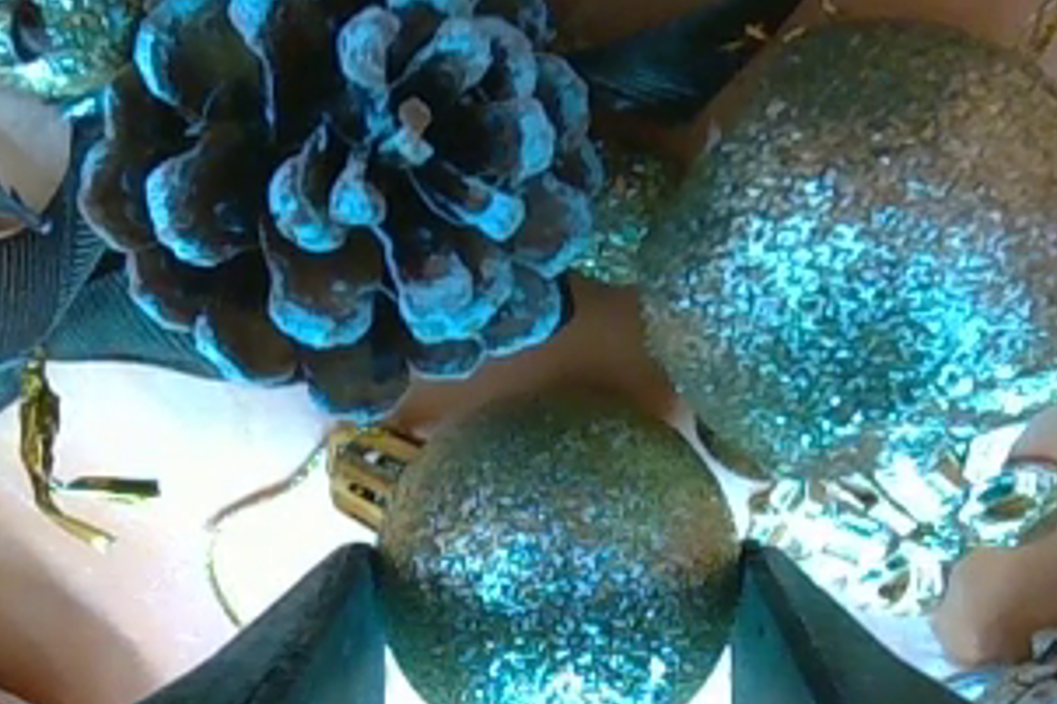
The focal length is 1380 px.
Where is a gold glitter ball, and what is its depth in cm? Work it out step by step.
Pixel: (883, 267)
Edge pixels: (799, 38), (948, 442)
Size in pixels = √((948 − 799)² + (442 − 38)²) = 431 px
True size ≈ 3.2 cm
Depth = focal length × true size ÷ size in pixels = 1380 × 3.2 ÷ 431 = 10.2 cm
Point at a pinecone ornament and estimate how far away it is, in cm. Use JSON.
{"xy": [337, 180], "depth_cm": 8.8}
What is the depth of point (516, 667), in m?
0.131
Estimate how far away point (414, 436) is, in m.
0.158
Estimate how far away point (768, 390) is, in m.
0.103
